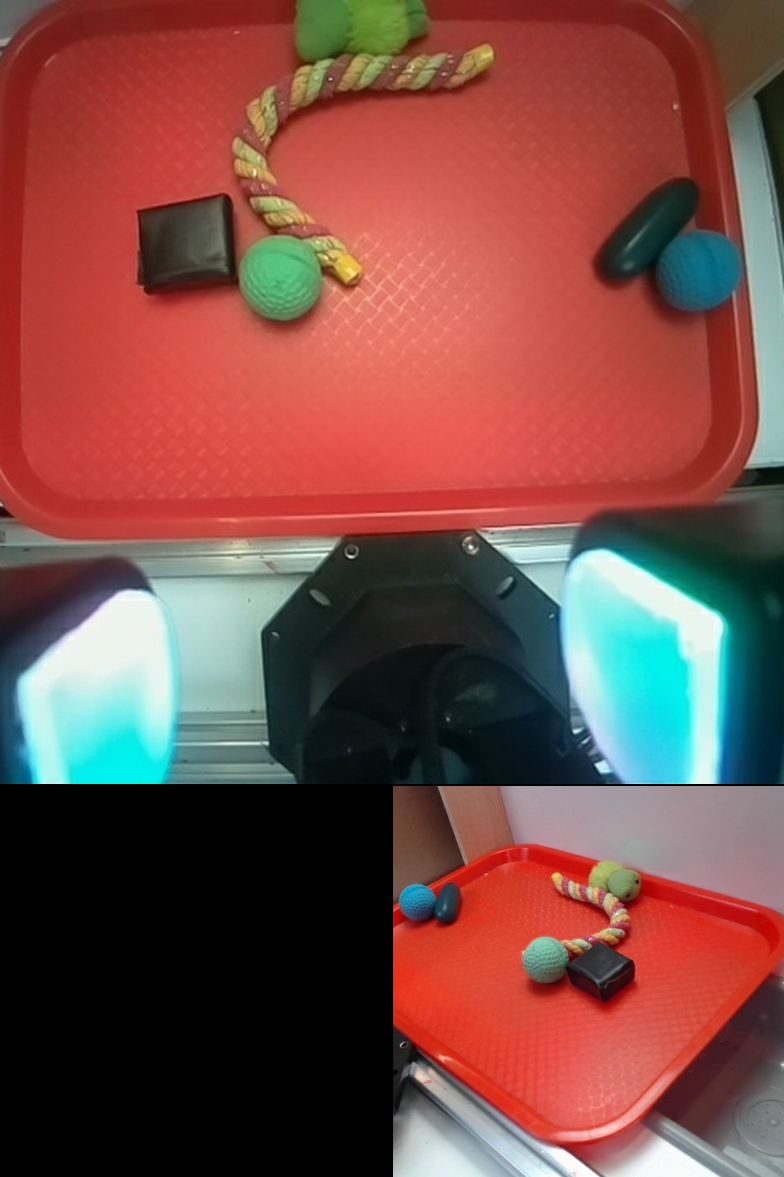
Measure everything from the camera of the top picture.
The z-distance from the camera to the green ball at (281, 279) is 10.0 inches.
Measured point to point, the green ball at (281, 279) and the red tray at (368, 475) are 4.3 inches apart.
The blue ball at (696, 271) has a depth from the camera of 10.7 inches.
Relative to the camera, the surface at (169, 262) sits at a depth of 10.5 inches.
